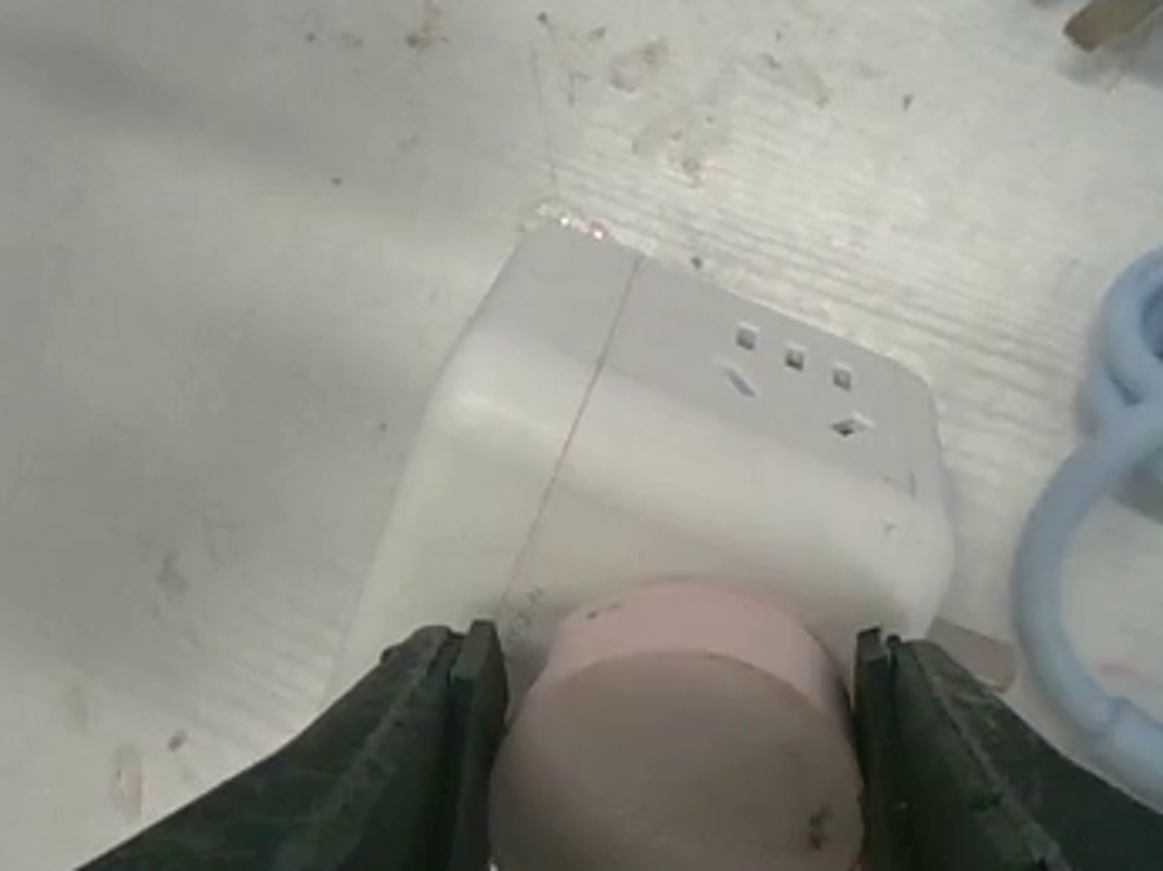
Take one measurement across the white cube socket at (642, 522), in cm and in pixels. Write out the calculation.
Actual size: about 5.5 cm
Opposite edges: (413, 442), (930, 624)
Size in pixels = sqrt((930 - 413)^2 + (624 - 442)^2) = 548 px
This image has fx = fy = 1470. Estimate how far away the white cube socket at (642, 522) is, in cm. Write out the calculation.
Distance = focal length * actual size / size in pixels = 1470 * 5.5 / 548 = 14.8 cm
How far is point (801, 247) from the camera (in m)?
0.248
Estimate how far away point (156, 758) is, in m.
0.257
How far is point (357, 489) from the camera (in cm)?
25.5
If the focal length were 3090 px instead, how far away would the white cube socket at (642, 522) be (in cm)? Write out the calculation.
Distance = focal length * actual size / size in pixels = 3090 * 5.5 / 548 = 31.0 cm
